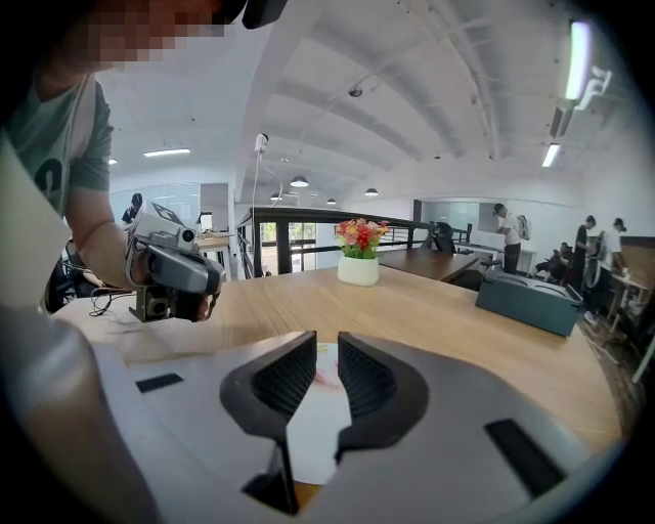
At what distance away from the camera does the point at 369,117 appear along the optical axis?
299.5 cm

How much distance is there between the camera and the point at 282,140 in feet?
12.573

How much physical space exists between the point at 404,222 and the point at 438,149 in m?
4.884

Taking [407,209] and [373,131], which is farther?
[407,209]

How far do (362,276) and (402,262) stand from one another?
492 mm

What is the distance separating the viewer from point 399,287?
0.423 meters

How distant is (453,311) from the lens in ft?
0.902

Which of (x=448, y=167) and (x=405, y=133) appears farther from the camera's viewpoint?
(x=448, y=167)

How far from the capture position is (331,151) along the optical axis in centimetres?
467.7

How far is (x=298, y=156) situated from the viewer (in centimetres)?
482.9

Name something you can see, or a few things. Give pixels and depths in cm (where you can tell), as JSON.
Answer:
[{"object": "plate", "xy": [312, 430]}, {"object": "shrimp", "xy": [326, 376], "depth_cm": 14.6}, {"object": "teal box", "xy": [531, 298]}]

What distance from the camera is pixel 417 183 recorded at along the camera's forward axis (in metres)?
5.287

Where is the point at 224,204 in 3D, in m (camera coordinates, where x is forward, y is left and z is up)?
(4.469, 3.425, 1.823)

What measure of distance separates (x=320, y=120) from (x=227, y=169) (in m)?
3.120

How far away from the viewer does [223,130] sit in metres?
2.877

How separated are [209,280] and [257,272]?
0.720 meters

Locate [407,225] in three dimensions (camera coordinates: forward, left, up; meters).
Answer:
(1.499, -0.848, 0.347)
